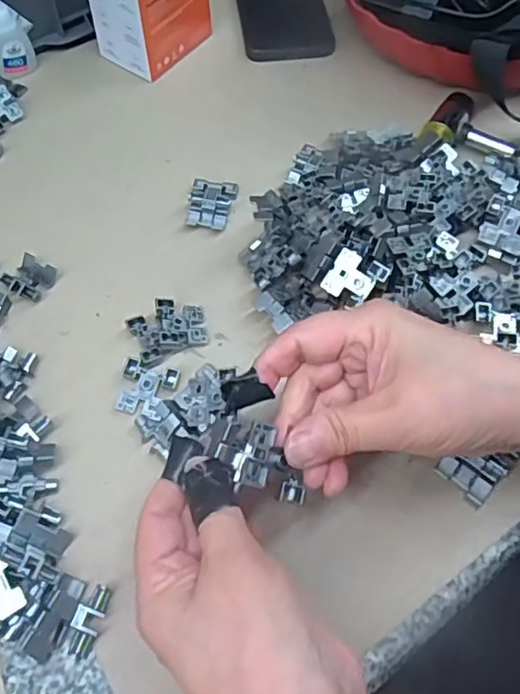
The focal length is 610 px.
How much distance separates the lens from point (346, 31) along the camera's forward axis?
1.704ft

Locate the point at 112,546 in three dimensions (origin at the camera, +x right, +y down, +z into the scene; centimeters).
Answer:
(-7.5, 9.8, 32.3)

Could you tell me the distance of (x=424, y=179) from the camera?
0.413 metres

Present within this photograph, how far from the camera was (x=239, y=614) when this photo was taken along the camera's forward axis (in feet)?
0.752

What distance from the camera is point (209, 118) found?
0.482 metres

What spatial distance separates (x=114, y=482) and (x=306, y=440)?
12.1 cm

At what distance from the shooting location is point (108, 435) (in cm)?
34.8

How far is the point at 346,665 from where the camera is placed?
0.802 feet

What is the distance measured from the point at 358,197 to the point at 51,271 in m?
0.215

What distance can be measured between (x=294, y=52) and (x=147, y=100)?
0.140 m

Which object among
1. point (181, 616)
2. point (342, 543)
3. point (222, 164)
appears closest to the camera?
point (181, 616)

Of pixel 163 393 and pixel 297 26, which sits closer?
pixel 163 393

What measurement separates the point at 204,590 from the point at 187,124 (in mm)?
361

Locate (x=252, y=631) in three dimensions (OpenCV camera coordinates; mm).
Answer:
(-3, 95, 226)

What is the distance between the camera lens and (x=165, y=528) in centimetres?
27.6

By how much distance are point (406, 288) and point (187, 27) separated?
0.309 m

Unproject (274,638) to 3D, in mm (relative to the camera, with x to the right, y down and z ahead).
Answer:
(4, 97, 225)

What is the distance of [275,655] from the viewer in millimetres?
223

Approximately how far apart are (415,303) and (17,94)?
371 mm

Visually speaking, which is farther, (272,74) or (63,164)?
(272,74)

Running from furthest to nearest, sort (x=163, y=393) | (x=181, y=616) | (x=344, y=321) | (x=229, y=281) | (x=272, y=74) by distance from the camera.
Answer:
(x=272, y=74) → (x=229, y=281) → (x=163, y=393) → (x=344, y=321) → (x=181, y=616)

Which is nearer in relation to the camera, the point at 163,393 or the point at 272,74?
the point at 163,393

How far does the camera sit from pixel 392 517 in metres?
0.332
